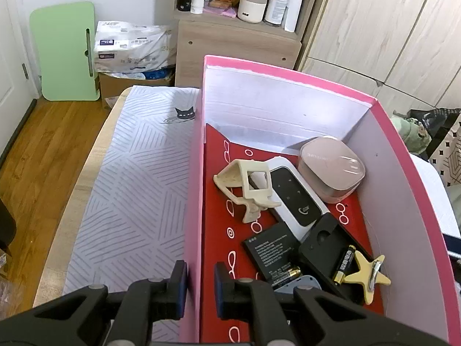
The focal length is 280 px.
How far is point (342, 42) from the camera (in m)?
0.771
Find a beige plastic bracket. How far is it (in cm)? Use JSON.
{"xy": [234, 175], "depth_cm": 24.4}
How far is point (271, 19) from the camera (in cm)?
83.8
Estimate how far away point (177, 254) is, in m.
0.244
